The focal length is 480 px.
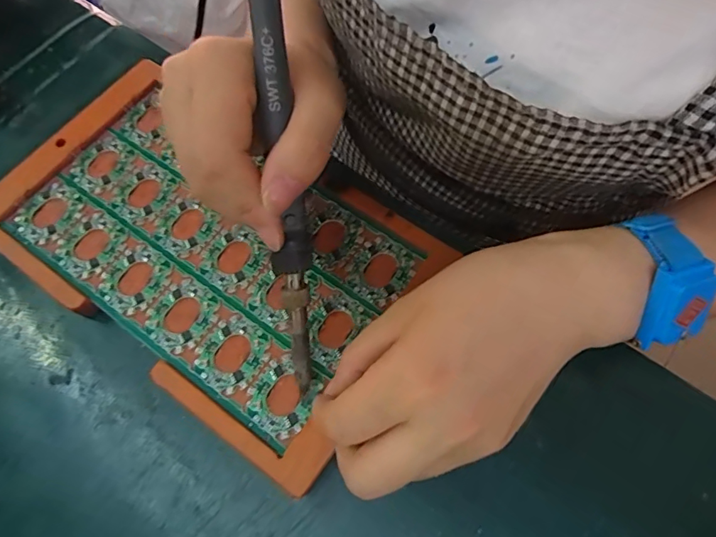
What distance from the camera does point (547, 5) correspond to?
0.551 ft

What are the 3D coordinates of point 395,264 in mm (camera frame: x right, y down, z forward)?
(20, -2, 253)

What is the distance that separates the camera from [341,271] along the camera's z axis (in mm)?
254

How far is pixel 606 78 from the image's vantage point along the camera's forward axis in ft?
0.531

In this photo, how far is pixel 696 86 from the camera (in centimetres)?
14.7

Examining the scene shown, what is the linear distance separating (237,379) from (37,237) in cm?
13.9

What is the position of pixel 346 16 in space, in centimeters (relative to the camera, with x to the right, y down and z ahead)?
(-0.5, -11.2, 21.2)

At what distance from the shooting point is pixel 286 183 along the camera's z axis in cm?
18.4

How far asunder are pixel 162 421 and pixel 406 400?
0.467 ft

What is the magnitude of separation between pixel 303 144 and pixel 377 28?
0.058 meters

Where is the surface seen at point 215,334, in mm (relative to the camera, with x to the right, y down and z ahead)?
(-72, 33, 245)

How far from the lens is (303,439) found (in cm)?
22.0

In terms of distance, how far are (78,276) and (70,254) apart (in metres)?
0.014

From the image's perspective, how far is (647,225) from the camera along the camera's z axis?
195mm

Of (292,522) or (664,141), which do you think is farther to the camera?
(292,522)

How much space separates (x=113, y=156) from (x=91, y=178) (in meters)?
0.018

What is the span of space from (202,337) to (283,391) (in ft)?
0.164

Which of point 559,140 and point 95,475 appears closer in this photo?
point 559,140

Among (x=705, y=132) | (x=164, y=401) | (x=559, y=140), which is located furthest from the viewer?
(x=164, y=401)

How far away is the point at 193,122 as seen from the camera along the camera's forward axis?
0.598 ft

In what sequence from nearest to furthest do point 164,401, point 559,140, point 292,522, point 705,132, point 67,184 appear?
point 705,132
point 559,140
point 292,522
point 164,401
point 67,184

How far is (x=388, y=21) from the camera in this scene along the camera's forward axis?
18.3cm
